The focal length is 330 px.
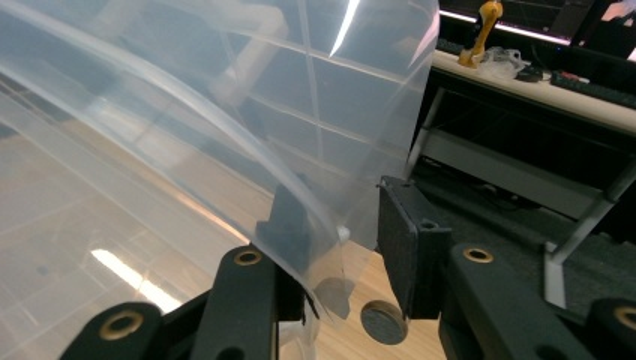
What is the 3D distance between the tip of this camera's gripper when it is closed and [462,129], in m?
1.716

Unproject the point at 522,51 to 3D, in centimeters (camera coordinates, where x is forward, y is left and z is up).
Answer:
(118.3, -75.1, 46.8)

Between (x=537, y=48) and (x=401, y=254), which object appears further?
(x=537, y=48)

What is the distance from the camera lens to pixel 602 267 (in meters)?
1.506

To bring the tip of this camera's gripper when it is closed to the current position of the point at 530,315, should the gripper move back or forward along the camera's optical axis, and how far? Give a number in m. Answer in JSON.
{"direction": "back", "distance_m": 0.057}

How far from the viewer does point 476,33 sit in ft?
3.326

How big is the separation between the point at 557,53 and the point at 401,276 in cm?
144.2

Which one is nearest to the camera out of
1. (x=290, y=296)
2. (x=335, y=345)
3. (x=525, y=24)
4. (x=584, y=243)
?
(x=290, y=296)

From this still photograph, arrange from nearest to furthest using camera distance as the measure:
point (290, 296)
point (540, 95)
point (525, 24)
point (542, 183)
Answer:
point (290, 296) → point (540, 95) → point (525, 24) → point (542, 183)

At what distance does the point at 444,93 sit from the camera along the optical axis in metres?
1.448

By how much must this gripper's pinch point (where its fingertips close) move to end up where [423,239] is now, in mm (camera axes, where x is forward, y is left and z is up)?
(-37, -16, -7)

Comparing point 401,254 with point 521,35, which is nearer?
point 401,254

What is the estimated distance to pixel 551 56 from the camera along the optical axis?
116.4cm

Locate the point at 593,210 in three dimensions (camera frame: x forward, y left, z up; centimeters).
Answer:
(128.8, -109.8, -12.3)

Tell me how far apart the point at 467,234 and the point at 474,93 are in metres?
0.843

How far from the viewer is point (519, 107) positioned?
83.6cm

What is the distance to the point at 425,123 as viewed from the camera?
1511 millimetres

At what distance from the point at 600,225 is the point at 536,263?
1.849ft

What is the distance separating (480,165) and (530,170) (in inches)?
7.51

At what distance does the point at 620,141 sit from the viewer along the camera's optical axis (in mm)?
776

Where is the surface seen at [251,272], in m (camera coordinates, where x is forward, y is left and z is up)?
(0.068, 0.014, -0.019)

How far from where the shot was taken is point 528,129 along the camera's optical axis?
1552 millimetres

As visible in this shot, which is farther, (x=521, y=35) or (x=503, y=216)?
(x=503, y=216)

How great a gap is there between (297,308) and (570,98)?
117.3cm

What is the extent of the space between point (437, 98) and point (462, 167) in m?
0.344

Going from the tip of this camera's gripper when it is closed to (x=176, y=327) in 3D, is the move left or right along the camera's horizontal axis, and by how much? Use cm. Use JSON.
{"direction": "left", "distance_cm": 3.6}

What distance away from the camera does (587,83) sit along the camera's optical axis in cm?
109.1
